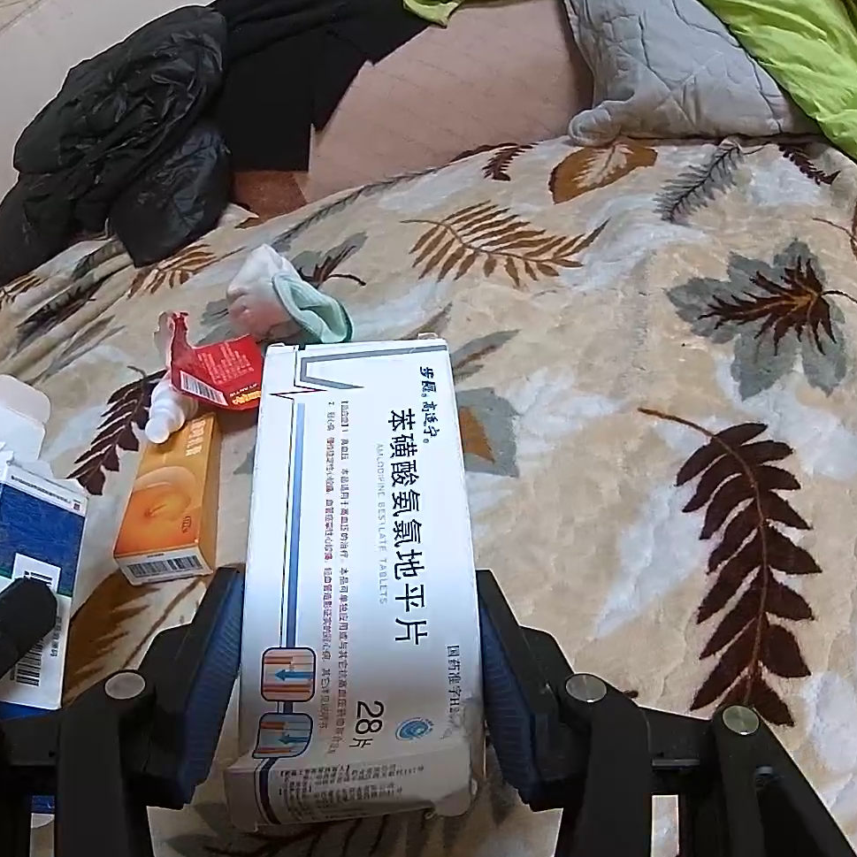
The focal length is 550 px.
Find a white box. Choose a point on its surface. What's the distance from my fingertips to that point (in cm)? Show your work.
Where the fingertips would meet: at (355, 591), depth ~ 12.9 cm
White box: at (361, 565), depth ~ 11.3 cm
Forward = object depth - fingertip depth = 11.3 - 12.9 = -1.6 cm
Right of the fingertips ~ 0.1 cm
Down from the fingertips ~ -1.0 cm
Total distance = sqrt(forward**2 + right**2 + down**2) = sqrt((-1.6)**2 + 0.1**2 + (-1.0)**2) = 1.9 cm
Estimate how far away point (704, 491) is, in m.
0.189
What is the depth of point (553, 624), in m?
0.178
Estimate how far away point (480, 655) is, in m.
0.099
